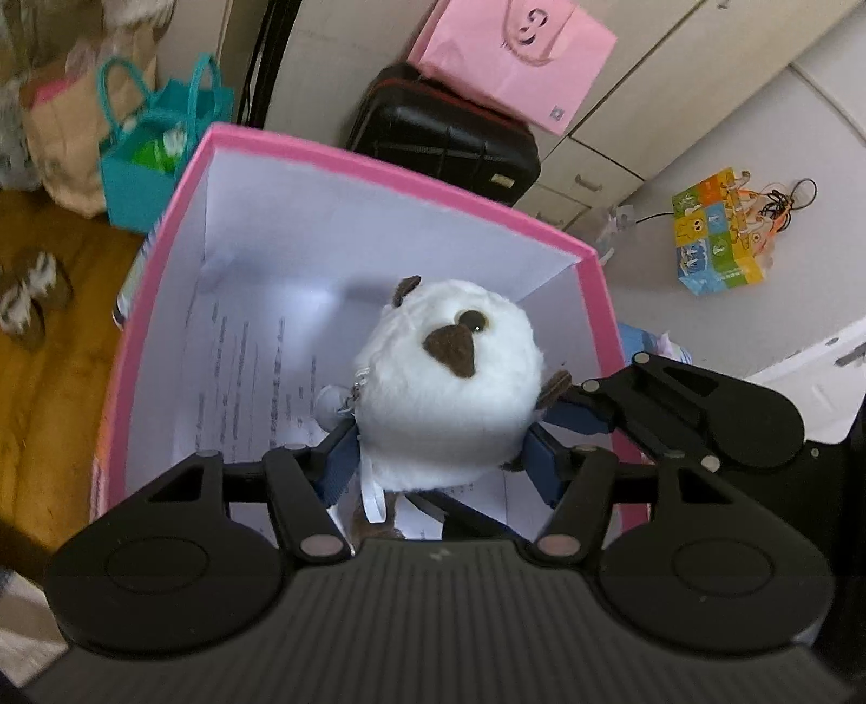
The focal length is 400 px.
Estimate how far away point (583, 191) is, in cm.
108.5
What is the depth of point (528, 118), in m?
0.662
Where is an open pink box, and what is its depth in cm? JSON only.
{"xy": [336, 157], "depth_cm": 14.9}
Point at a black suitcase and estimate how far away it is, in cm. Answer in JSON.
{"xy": [444, 136], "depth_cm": 63.7}
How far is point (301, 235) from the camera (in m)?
0.190
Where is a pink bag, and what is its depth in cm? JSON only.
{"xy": [514, 60], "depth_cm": 57.8}
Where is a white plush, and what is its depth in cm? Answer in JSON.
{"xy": [447, 379], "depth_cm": 12.4}
